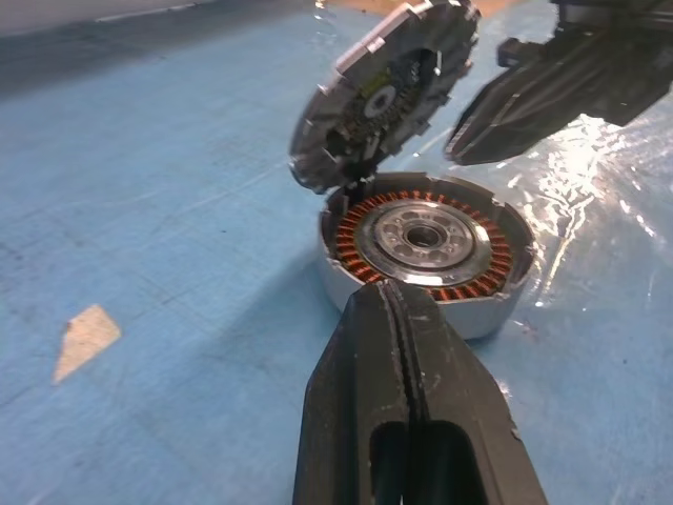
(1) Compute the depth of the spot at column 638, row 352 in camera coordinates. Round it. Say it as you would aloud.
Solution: Seventeen centimetres
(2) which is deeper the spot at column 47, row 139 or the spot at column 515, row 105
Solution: The spot at column 47, row 139
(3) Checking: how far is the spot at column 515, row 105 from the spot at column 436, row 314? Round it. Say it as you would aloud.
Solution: Eleven centimetres
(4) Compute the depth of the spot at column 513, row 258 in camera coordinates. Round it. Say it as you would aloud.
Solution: Seventeen centimetres
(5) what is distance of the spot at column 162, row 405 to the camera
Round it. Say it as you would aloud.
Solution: Fifteen centimetres
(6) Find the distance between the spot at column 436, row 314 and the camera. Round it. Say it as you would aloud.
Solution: Eight centimetres
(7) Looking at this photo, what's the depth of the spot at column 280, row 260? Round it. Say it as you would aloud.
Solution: Twenty-one centimetres
